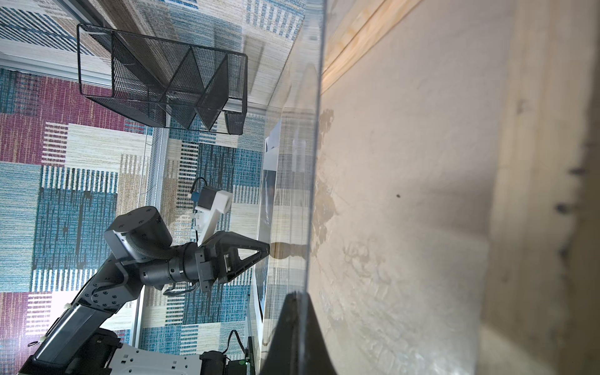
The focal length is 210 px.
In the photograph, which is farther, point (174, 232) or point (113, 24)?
point (174, 232)

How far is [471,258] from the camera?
0.08m

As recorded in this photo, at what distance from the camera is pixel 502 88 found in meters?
0.07

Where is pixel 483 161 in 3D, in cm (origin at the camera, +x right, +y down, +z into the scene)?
(6.7, -0.8, 7.6)

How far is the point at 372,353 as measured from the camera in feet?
0.41

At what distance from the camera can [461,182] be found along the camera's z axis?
8.3 centimetres

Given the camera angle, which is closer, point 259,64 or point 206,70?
point 206,70

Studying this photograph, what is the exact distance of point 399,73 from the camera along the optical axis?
12.0cm

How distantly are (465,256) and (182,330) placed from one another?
1.04 meters

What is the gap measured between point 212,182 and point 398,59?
32.67 inches

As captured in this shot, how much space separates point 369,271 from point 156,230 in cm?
31.8

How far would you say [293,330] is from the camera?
0.229 ft

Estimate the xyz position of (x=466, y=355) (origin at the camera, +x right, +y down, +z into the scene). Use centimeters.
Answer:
(6.1, 5.7, 7.6)

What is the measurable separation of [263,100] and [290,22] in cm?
38.7

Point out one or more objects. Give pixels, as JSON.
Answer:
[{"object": "clear pane", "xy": [292, 162]}]

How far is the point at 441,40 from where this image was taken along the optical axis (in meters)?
0.10

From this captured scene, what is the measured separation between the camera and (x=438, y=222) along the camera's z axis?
0.296 feet

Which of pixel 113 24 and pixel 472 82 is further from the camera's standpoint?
pixel 113 24
